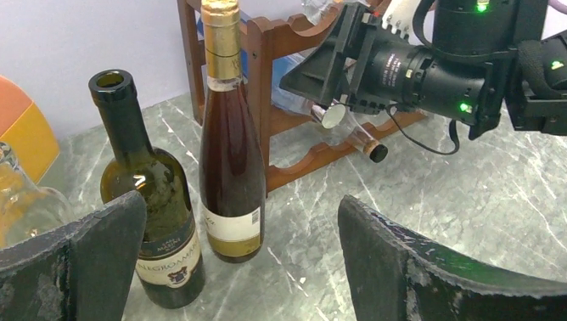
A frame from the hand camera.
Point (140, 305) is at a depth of 42.1 cm.
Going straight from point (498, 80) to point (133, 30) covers 54.0 cm.
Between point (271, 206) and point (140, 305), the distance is 21.6 cm.
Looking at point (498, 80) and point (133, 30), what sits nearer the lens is point (498, 80).
